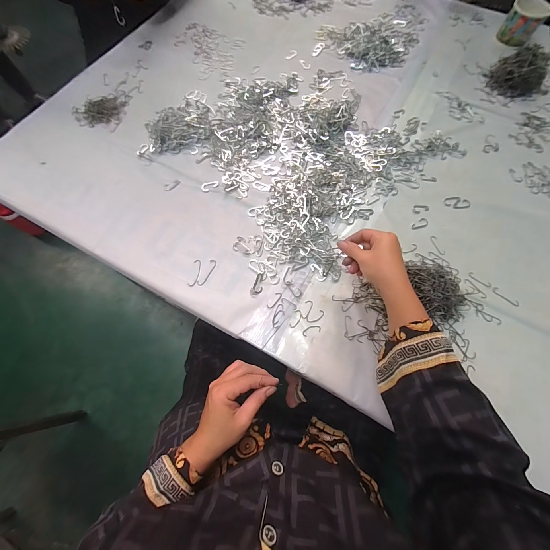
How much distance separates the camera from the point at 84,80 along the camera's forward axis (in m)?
0.67

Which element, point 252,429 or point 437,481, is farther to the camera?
point 252,429

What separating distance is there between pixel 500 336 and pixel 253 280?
431 mm

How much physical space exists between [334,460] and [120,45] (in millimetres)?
1121

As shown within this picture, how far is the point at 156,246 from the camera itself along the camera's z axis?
0.48 m

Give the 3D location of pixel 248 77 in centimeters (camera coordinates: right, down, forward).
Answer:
(-7.1, -52.4, 67.2)

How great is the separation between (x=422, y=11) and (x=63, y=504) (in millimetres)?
2198

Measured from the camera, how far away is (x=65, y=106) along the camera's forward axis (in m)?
0.62

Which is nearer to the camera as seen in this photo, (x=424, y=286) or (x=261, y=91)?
(x=424, y=286)

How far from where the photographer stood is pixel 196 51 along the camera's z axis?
71.5cm

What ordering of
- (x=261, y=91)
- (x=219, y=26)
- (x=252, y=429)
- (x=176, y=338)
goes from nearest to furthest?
(x=252, y=429) → (x=261, y=91) → (x=219, y=26) → (x=176, y=338)

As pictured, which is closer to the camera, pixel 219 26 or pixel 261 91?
pixel 261 91

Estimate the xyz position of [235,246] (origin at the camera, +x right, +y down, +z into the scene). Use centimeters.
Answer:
(-7.5, -5.5, 48.4)

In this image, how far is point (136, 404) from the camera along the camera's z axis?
1.15m

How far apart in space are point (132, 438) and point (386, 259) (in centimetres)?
130.1

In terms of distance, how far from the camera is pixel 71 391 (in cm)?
113.1

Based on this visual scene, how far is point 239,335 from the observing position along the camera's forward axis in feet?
1.41

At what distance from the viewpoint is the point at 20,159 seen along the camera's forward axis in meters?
0.55

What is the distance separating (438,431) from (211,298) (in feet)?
1.18

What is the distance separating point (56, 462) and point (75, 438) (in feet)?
0.34

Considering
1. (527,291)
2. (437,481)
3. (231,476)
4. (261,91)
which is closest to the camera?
(437,481)

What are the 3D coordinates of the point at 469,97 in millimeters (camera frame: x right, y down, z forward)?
(492, -449, 644)

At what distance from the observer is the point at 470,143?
1.914 feet
